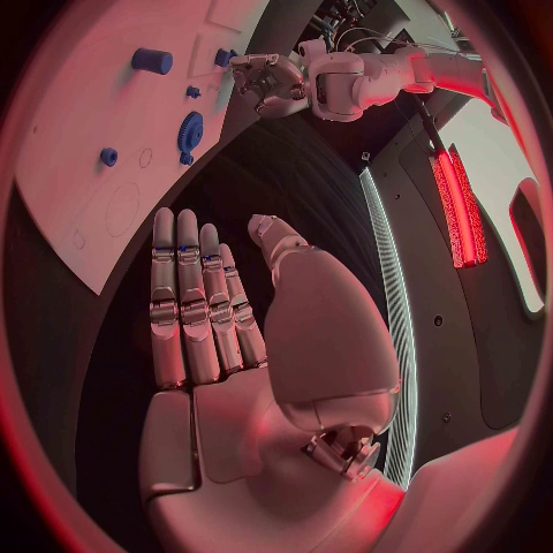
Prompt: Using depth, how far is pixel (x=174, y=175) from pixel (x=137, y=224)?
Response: 10.2 centimetres.

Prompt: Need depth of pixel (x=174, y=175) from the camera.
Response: 23.6 centimetres.

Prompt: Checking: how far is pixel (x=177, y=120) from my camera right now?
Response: 16.1 centimetres.

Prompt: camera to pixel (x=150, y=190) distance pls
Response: 18.7 centimetres.

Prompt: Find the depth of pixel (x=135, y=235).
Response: 20.7 centimetres.

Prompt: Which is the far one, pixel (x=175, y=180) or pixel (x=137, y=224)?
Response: Pixel (x=175, y=180).

